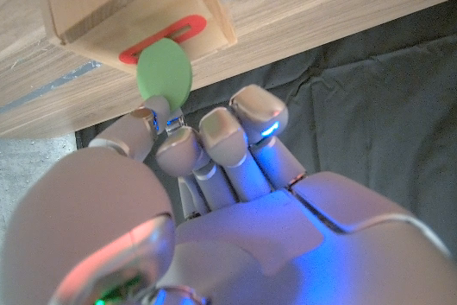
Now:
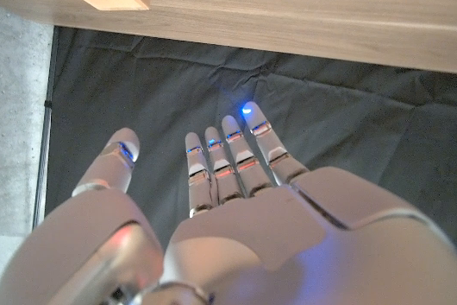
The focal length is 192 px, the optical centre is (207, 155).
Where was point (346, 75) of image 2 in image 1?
[424, 27]
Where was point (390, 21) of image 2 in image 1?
out of view
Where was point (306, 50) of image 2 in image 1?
[366, 23]
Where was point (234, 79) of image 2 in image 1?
[281, 97]
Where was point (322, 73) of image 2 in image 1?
[390, 39]
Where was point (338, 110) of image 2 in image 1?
[433, 70]
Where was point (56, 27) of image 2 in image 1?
[77, 132]
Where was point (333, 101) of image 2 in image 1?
[421, 63]
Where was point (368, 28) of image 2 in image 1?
out of view
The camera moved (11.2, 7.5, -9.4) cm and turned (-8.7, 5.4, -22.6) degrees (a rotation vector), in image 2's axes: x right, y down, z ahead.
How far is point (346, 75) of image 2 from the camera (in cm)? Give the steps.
In image 1: (424, 27)
Lens distortion: small, but non-square pixels can throw off triangulation
Depth ~ 50.2 cm
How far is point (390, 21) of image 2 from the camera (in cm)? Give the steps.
In image 1: out of view, so can't triangulate
Depth ~ 31.0 cm
